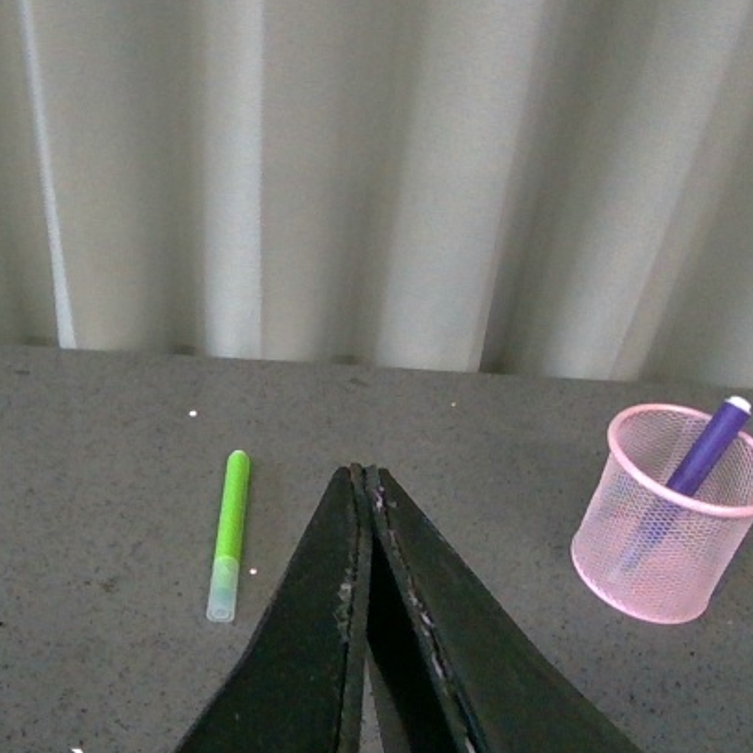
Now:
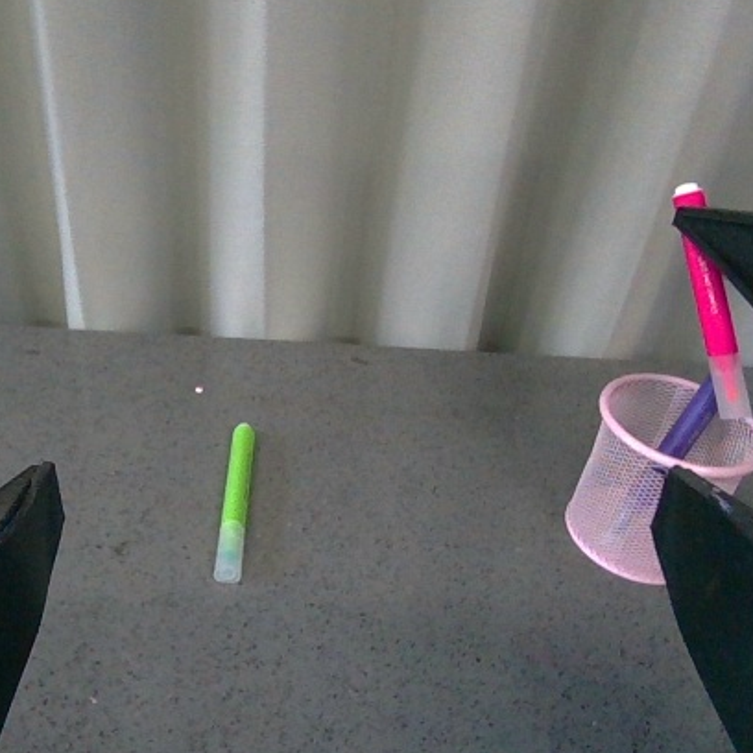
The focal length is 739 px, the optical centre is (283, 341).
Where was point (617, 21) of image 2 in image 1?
[624, 36]
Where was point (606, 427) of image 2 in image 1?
[614, 460]
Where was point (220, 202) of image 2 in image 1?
[215, 219]
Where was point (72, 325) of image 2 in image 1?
[64, 344]
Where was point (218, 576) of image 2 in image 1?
[211, 615]
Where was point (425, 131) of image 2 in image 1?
[426, 149]
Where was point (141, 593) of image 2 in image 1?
[130, 633]
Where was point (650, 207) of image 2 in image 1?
[658, 226]
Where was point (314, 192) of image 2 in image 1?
[312, 210]
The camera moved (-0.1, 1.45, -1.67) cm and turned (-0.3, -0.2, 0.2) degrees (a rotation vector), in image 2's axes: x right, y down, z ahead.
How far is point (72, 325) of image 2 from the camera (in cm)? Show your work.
Same point in image 1: (64, 344)
Lens distortion: small
Without the rotation = (64, 344) rotated by (0.3, 0.2, -0.2) degrees = (67, 341)
Disparity in y = 341 - 325 = 16 px
Pixels from centre = 341 - 341 = 0 px
Depth = (focal length * move down - pixels from centre * move ahead) / disparity = (739 * 1.45 - 0 * (-1.67)) / 16 = (1071.55 - 0) / 16 = 1071.55 / 16 = 67.0 cm
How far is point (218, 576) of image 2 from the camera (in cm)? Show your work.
Same point in image 1: (211, 615)
Lens distortion: small
Without the rotation = (211, 615) rotated by (0.3, 0.2, -0.2) degrees = (215, 611)
Disparity in y = 611 - 576 = 35 px
Pixels from centre = 611 - 341 = 270 px
Depth = (focal length * move down - pixels from centre * move ahead) / disparity = (739 * 1.45 - 270 * (-1.67)) / 35 = (1071.55 - (-450.9)) / 35 = 1522.45 / 35 = 43.5 cm
